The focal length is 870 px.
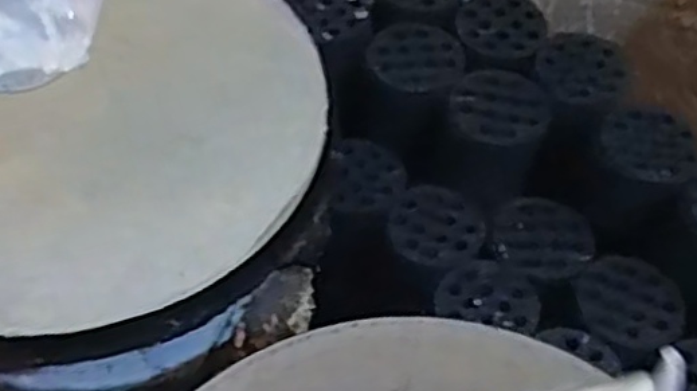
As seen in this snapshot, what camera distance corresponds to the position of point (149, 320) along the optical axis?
22.04 inches

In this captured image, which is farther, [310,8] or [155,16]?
[310,8]

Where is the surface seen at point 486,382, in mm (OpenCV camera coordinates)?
(84, 113, 529)

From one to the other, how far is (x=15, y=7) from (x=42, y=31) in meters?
0.017

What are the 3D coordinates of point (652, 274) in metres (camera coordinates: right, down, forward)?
(0.295, 0.078, 0.865)

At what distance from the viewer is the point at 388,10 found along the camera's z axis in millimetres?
965

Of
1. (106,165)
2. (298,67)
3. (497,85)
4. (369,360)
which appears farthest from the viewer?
(497,85)

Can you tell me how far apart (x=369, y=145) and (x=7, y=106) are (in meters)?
0.419

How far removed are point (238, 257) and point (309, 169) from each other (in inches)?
3.54

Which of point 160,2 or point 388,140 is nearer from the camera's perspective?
point 160,2

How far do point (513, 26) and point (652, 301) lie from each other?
32.5 cm

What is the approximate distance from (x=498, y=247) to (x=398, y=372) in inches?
15.22

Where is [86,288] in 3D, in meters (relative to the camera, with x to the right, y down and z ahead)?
(-0.171, 0.061, 0.560)

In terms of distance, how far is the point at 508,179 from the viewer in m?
0.921

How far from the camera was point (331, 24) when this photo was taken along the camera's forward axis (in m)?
0.945

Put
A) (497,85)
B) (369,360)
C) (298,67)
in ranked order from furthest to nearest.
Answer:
1. (497,85)
2. (298,67)
3. (369,360)

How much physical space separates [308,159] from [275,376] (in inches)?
6.91

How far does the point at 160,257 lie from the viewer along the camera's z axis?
57.7 centimetres

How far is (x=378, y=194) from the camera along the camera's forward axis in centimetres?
93.9

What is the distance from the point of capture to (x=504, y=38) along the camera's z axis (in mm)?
950

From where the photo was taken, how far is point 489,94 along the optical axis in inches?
34.94

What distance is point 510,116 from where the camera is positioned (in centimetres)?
86.9

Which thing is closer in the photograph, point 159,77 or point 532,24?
point 159,77
